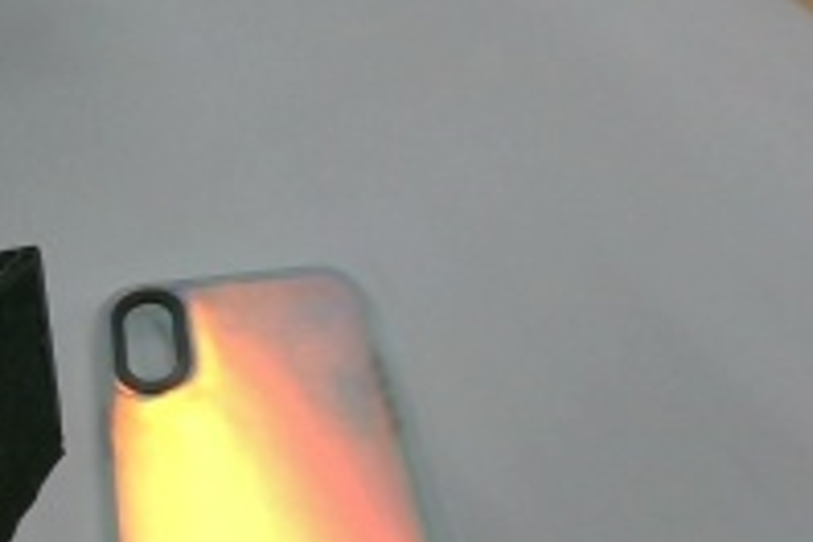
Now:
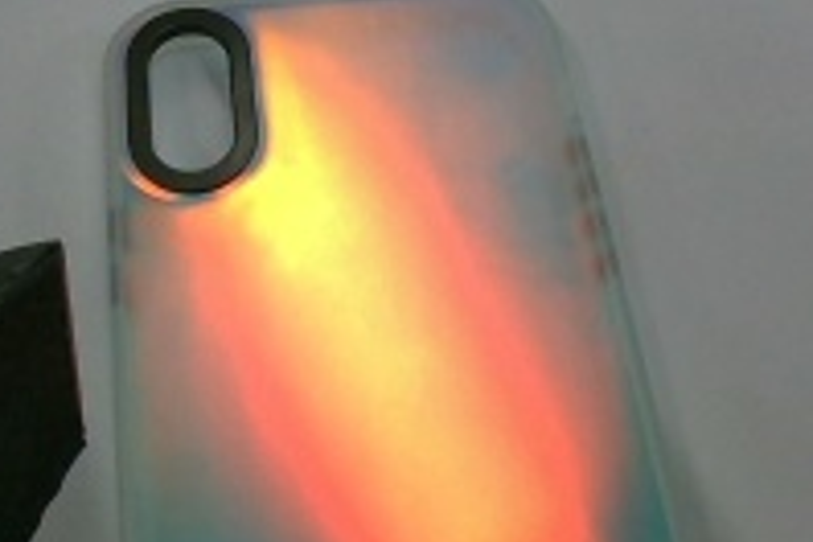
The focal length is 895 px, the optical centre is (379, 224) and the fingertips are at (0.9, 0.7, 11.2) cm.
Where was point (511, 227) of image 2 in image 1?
[339, 407]
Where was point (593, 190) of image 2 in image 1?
[387, 385]
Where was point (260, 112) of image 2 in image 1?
[191, 346]
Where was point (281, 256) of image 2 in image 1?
[204, 428]
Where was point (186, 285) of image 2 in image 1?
[147, 446]
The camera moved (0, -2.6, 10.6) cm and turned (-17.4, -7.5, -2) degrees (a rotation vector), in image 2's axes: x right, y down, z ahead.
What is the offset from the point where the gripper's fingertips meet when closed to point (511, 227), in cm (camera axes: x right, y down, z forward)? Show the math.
Match in image 1: (339, 407)
Lens distortion: small
Corrected for the turn = (339, 407) rotated by (17.4, 7.5, 2) degrees = (455, 133)
Disparity in y = 133 - 227 = -94 px
Pixels from centre = 133 - 224 = -91 px
Depth = (focal length · move down - pixels from centre · move ahead) / disparity = (895 · (-2.6) - (-91) · 10.6) / (-94) = (-2327 - (-964.6)) / (-94) = -1362.4 / (-94) = 14.5 cm
Right of the camera = (x - centre x) · depth / focal length = (511 - 379) · 14.5 / 895 = 2.1 cm
Down from the camera = (y - centre y) · depth / focal length = (227 - 224) · 14.5 / 895 = 0.0 cm
From the fingertips = (right, down, depth) - fingertips = (2.1, 0.0, 14.5) - (0.9, 0.7, 11.2) = (1.2, -0.7, 3.3) cm
Between the fingers? no
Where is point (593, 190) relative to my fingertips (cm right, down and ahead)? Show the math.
Match in image 1: (387, 385)
Lens distortion: small
Corrected for the turn = (387, 385) rotated by (17.4, 7.5, 2) degrees = (504, 113)
Disparity in x = 504 - 593 = -89 px
Pixels from centre = 504 - 379 = 125 px
Depth = (focal length · move right - pixels from centre · move ahead) / disparity = (895 · 0 - 125 · 10.6) / (-89) = (0 - 1325) / (-89) = -1325 / (-89) = 14.9 cm
Right of the camera = (x - centre x) · depth / focal length = (593 - 379) · 14.9 / 895 = 3.6 cm
Down from the camera = (y - centre y) · depth / focal length = (190 - 224) · 14.9 / 895 = -0.6 cm
From the fingertips = (right, down, depth) - fingertips = (3.6, -0.6, 14.9) - (0.9, 0.7, 11.2) = (2.7, -1.3, 3.7) cm
Between the fingers? no
